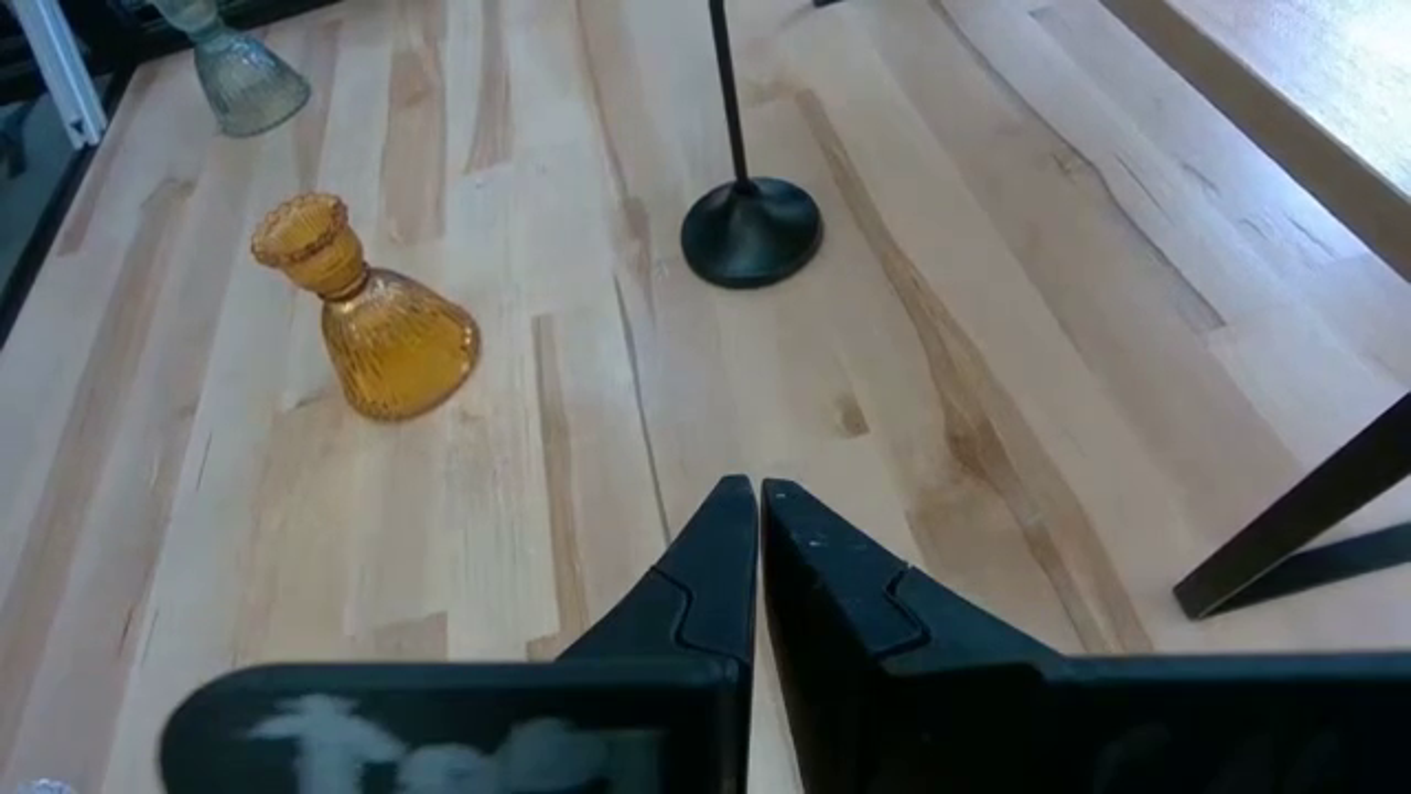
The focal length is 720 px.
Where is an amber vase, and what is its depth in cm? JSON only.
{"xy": [400, 334], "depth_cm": 31.3}
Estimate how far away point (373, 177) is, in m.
0.440
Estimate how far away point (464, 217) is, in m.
0.401
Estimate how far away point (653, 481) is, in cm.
28.6
